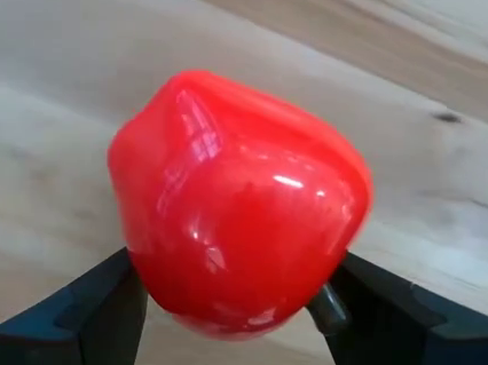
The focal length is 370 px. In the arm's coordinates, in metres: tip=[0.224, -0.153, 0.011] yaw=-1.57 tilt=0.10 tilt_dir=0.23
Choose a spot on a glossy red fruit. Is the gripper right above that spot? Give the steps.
Glossy red fruit: pixel (238, 204)
Going straight down, the gripper lands at: (232, 255)
Offset right in the image: about -0.002 m
Offset up in the image: about 0.025 m
Image right, in the arm's axes = (cos(yaw), sin(yaw)) = (cos(-1.57), sin(-1.57)) = (0.001, -1.000)
Image up, in the arm's axes = (-sin(yaw), cos(yaw)) = (1.000, 0.001)
Move = offset right * image right + offset up * image up = -0.002 * (0.001, -1.000) + 0.025 * (1.000, 0.001) = (0.025, 0.002) m
New position = tip + move = (0.224, -0.153) + (0.025, 0.002) = (0.249, -0.151) m
Distance to move = sqrt(0.025^2 + 0.002^2) = 0.025 m
Lined up (within 0.02 m)? 0.025 >= 0.02, so no
